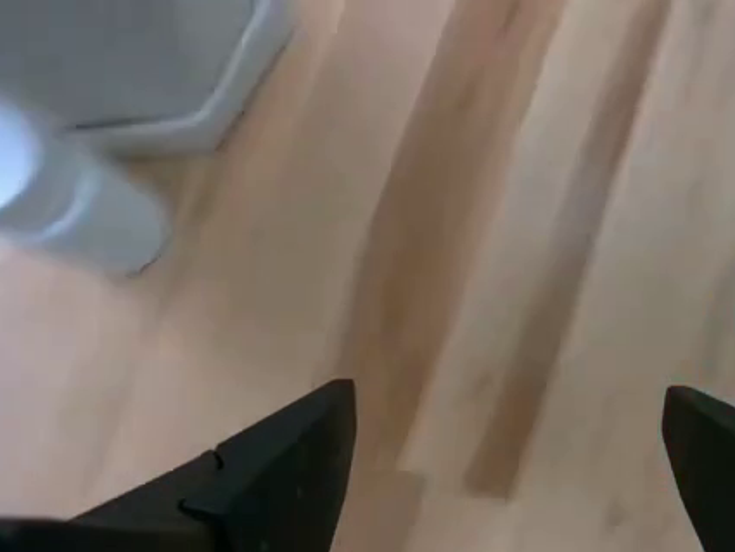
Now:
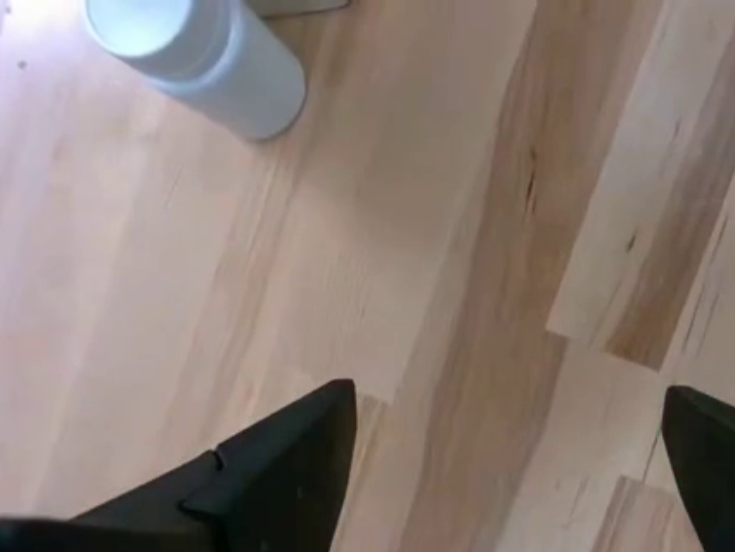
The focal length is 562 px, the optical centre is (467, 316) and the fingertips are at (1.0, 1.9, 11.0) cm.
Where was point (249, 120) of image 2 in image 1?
[106, 261]
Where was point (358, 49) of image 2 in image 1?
[226, 189]
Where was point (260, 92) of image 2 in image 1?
[115, 236]
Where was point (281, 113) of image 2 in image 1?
[142, 251]
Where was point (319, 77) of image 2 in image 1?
[184, 215]
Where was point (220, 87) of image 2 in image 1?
[71, 235]
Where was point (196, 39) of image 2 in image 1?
[41, 196]
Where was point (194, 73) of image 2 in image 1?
[42, 225]
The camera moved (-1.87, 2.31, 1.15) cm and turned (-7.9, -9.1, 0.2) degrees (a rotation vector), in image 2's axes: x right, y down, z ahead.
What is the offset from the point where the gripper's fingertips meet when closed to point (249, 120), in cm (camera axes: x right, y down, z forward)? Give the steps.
Same point in image 1: (106, 261)
Lens distortion: small
Without the rotation = (106, 261) rotated by (7.9, 9.1, -0.2) degrees = (215, 190)
Shift in y = 190 - 120 = 70 px
Pixels from centre = 190 - 316 = -126 px
Depth = (focal length * move down - pixels from centre * move ahead) / shift = (562 * 2.31 - (-126) * 1.15) / 70 = (1298.22 - (-144.9)) / 70 = 1443.12 / 70 = 20.6 cm
Right of the camera = (x - centre x) * depth / focal length = (249 - 467) * 20.6 / 562 = -8.0 cm
Down from the camera = (y - centre y) * depth / focal length = (120 - 316) * 20.6 / 562 = -7.2 cm
From the fingertips = (right, down, depth) - fingertips = (-8.0, -7.2, 20.6) - (1.0, 1.9, 11.0) = (-9.0, -9.1, 9.6) cm
Between the fingers? no
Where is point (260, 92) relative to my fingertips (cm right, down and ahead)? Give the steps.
Same point in image 1: (115, 236)
Lens distortion: small
Without the rotation = (115, 236) rotated by (7.9, 9.1, -0.2) degrees = (221, 166)
Shift in y = 166 - 92 = 74 px
Pixels from centre = 166 - 316 = -150 px
Depth = (focal length * move down - pixels from centre * move ahead) / shift = (562 * 2.31 - (-150) * 1.15) / 74 = (1298.22 - (-172.5)) / 74 = 1470.72 / 74 = 19.9 cm
Right of the camera = (x - centre x) * depth / focal length = (260 - 467) * 19.9 / 562 = -7.3 cm
Down from the camera = (y - centre y) * depth / focal length = (92 - 316) * 19.9 / 562 = -7.9 cm
From the fingertips = (right, down, depth) - fingertips = (-7.3, -7.9, 19.9) - (1.0, 1.9, 11.0) = (-8.3, -9.8, 8.9) cm
Between the fingers? no
